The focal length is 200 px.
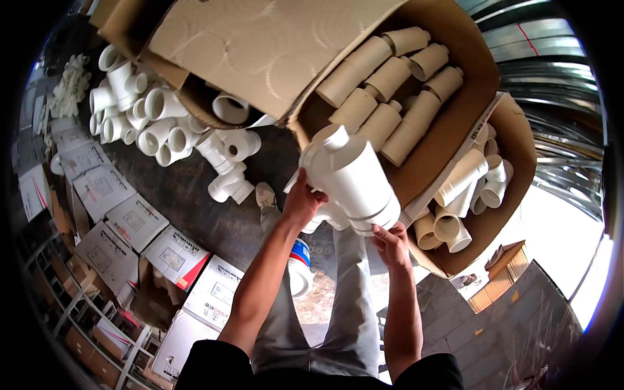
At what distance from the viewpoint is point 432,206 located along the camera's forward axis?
2.809ft

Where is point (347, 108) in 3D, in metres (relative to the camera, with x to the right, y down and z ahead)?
(0.124, -0.301, 0.674)

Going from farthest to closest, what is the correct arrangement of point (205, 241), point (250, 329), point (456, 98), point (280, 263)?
point (205, 241), point (456, 98), point (280, 263), point (250, 329)

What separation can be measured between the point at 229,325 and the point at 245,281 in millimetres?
106

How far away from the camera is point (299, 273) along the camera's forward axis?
867mm

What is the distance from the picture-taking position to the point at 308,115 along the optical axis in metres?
0.81

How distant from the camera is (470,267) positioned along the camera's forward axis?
0.64 meters

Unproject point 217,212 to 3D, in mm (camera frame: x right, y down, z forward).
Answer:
(-543, 120, 1039)

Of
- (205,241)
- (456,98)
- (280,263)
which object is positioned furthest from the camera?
(205,241)

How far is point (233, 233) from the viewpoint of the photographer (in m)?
1.08

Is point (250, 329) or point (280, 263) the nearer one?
point (250, 329)

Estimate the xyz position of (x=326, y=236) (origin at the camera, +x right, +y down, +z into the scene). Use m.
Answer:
(0.079, 0.254, 1.096)

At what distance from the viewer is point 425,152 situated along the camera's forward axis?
66.1cm

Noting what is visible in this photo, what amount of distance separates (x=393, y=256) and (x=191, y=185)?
1.06 metres

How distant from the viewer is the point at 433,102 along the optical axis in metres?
0.63

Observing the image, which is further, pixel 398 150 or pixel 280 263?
pixel 398 150

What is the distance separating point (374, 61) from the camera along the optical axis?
60.8cm

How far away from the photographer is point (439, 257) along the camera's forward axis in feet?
2.55

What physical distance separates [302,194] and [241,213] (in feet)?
2.34

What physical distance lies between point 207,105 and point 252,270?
498 mm

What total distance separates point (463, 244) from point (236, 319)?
0.85 meters

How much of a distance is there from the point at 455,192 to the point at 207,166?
3.715 ft
